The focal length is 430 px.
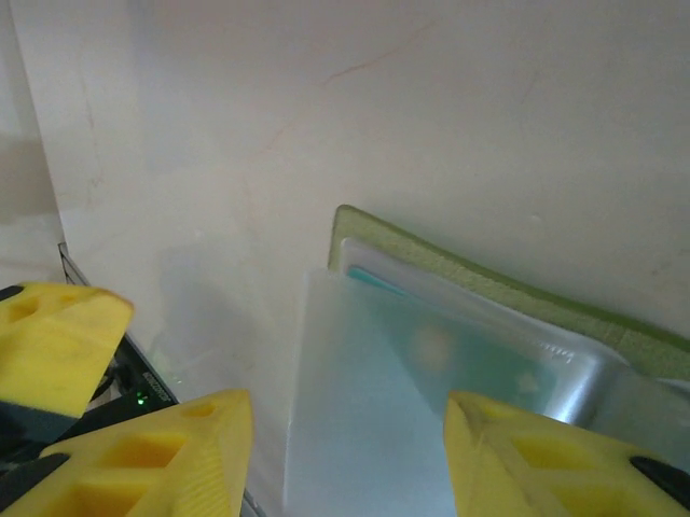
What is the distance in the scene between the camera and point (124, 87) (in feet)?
0.795

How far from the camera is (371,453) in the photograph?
14.7cm

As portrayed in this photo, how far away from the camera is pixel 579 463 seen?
0.221 ft

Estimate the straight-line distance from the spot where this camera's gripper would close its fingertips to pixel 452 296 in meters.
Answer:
0.038

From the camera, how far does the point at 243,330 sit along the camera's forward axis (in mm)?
210

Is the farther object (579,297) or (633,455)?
(579,297)

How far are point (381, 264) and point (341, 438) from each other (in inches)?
3.01

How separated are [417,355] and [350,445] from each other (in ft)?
0.188

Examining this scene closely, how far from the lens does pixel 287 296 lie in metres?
0.172

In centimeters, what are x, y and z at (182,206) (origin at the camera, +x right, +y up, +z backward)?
(-8.5, 2.8, -22.5)

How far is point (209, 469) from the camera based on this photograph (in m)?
0.068

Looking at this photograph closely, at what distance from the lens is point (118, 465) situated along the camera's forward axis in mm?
65

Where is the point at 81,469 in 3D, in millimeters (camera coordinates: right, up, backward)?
(-38, -31, -61)

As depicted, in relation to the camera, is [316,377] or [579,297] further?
[316,377]

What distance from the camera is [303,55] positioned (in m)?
0.129

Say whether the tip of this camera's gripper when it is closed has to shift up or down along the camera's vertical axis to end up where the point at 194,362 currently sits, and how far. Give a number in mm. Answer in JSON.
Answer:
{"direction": "down", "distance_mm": 35}

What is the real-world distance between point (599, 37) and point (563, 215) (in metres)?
0.033

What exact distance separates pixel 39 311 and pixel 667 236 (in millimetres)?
175

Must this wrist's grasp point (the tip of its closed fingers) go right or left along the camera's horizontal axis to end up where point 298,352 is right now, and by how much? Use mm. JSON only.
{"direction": "left", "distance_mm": 20}

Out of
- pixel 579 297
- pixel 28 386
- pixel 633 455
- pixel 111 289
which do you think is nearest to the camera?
pixel 633 455

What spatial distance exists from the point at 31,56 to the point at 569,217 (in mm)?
484

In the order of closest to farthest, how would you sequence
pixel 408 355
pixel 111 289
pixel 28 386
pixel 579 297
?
pixel 579 297 → pixel 408 355 → pixel 28 386 → pixel 111 289

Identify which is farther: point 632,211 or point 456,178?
point 456,178

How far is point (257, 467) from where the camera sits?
24.8cm

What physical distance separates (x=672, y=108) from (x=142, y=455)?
0.353ft

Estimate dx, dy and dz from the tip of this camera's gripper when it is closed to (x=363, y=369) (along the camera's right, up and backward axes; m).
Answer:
(0.006, -0.003, -0.046)

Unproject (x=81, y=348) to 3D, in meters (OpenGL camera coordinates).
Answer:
(-0.094, -0.032, -0.151)
